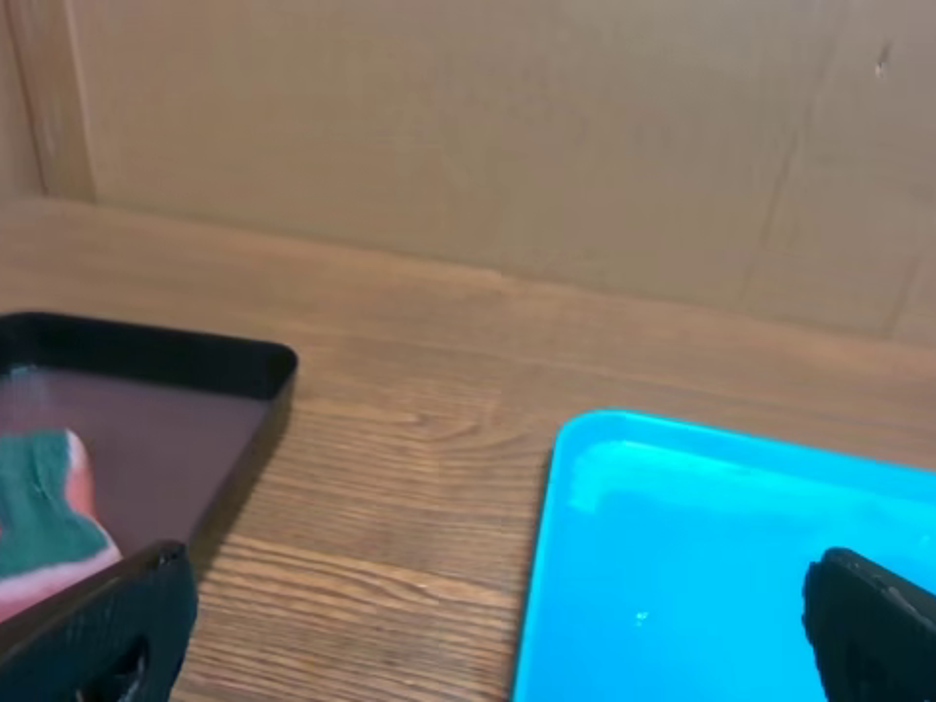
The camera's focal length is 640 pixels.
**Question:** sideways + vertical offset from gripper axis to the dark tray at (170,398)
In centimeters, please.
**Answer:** Left: 20.0 cm and down: 11.9 cm.

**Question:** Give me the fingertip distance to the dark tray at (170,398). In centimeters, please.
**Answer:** 34.7 cm.

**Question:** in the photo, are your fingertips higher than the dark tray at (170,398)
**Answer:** No.

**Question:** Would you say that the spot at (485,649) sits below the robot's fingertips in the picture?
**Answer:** Yes.

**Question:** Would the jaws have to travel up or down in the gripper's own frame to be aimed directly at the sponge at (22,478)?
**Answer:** Down.

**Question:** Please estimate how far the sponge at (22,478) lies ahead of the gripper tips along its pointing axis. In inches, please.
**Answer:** 6.1 in.

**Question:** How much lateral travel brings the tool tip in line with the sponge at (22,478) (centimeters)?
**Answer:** Left: 21.3 cm.

